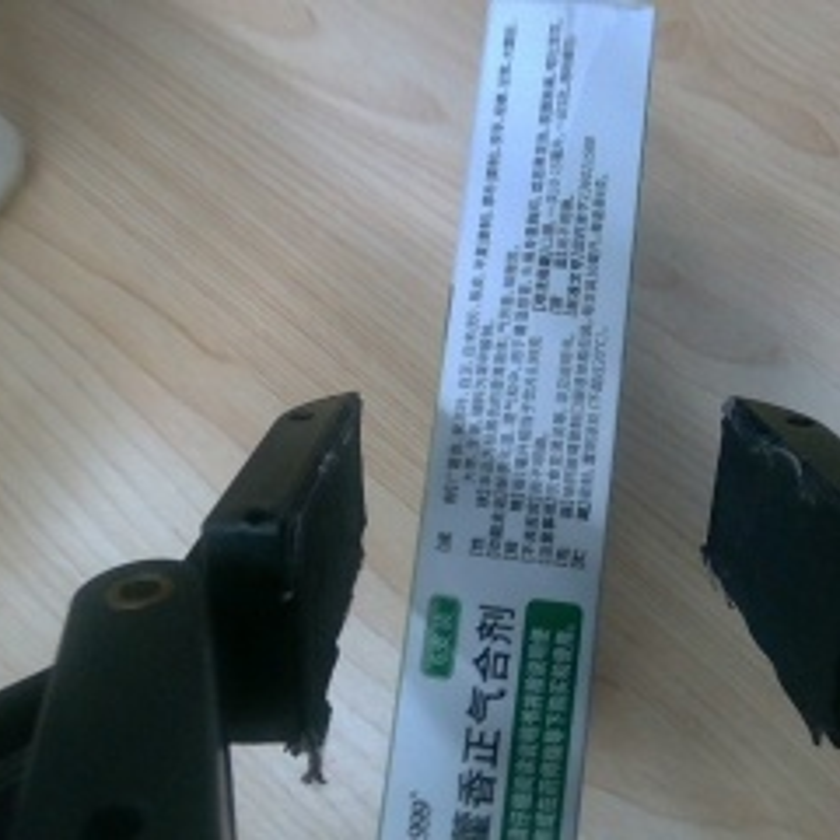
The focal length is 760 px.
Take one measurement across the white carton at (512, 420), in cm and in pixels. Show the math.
Real span ≈ 2.1 cm
Opposite edges: (440, 411), (614, 433)
Span in the image = √((614 - 440)² + (433 - 411)²) = 175 px
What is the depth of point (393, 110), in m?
0.222
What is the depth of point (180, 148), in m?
0.225
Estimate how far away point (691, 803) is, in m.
0.190
